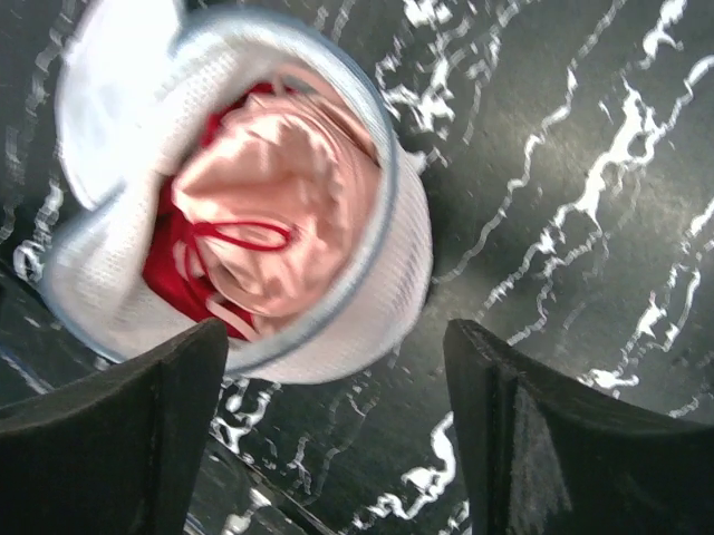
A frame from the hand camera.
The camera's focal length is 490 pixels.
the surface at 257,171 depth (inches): 8.9
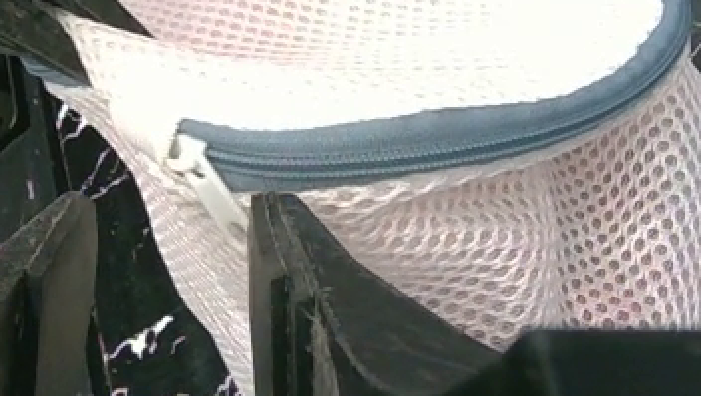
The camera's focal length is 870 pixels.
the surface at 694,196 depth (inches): 8.0
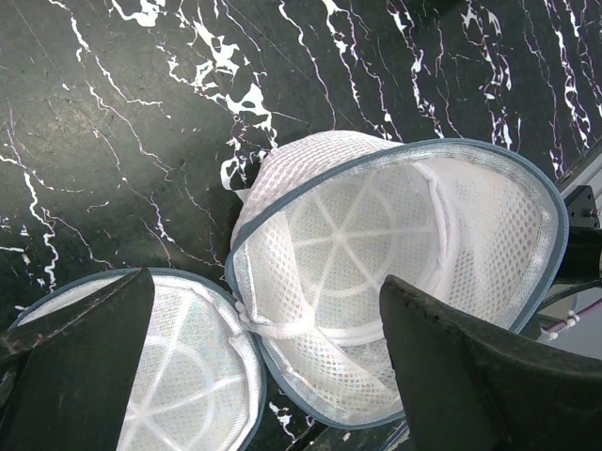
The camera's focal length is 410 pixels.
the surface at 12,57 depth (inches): 7.9
